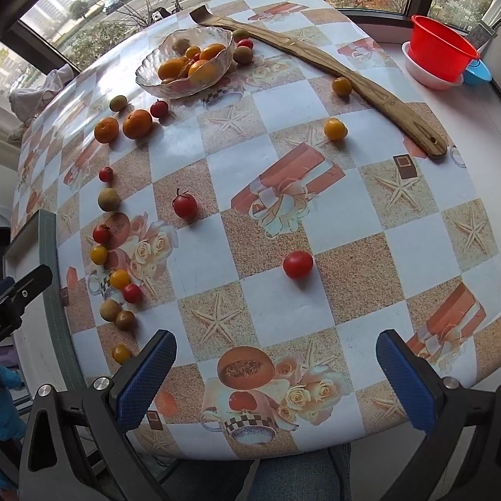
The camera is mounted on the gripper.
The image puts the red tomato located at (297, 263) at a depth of 18 cm.
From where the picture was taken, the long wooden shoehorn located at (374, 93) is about 19 cm away.
